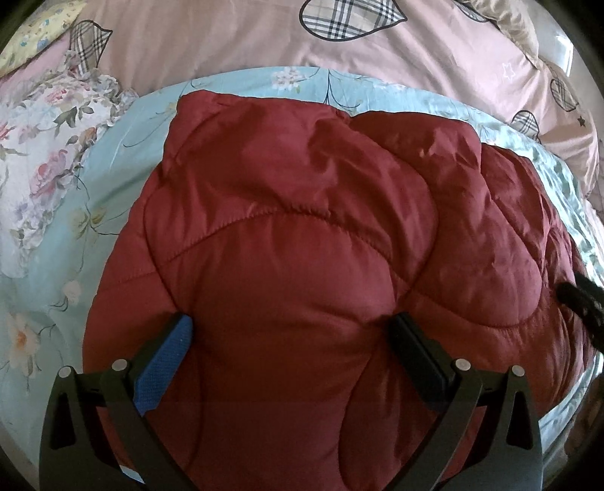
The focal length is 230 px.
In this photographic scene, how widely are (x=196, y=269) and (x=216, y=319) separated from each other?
2.6 cm

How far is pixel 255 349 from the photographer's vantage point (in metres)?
0.09

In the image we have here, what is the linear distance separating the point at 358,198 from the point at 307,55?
15.22 inches

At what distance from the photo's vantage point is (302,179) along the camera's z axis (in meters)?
0.12

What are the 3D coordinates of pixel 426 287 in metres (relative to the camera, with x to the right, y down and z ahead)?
(0.068, 0.020, 0.102)

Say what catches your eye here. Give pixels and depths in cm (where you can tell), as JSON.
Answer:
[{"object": "dark red quilted puffer jacket", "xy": [302, 227], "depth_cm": 10.9}, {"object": "light blue floral sheet", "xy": [113, 178], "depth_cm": 25.9}, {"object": "floral pillow", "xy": [45, 150]}]

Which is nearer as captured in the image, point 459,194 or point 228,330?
point 228,330

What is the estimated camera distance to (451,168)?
0.13m

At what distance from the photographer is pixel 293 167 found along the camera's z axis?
125mm

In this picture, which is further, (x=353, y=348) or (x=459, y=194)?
(x=459, y=194)

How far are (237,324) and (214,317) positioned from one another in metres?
0.01

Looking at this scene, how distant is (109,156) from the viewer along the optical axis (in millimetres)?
282

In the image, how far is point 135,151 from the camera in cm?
28.1

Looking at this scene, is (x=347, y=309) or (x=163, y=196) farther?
(x=163, y=196)

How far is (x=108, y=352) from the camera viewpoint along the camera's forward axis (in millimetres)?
82

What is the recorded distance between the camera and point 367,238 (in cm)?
10.8

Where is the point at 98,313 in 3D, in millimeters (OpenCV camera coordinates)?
(-105, 36, 90)
